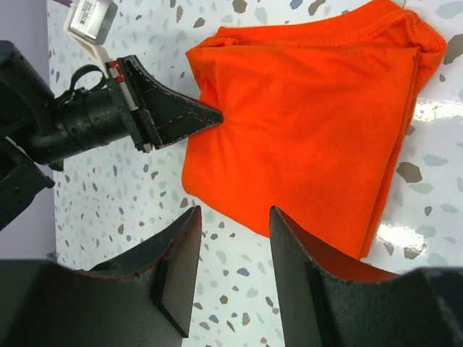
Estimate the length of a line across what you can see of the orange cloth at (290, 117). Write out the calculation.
True size ≈ 22.8 cm
Edge pixels: (249, 227), (329, 18)
Size in the image = sqrt((329 - 249)^2 + (227 - 18)^2) = 224 px
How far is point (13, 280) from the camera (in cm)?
3.2
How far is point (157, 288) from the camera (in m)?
0.07
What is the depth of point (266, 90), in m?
0.29
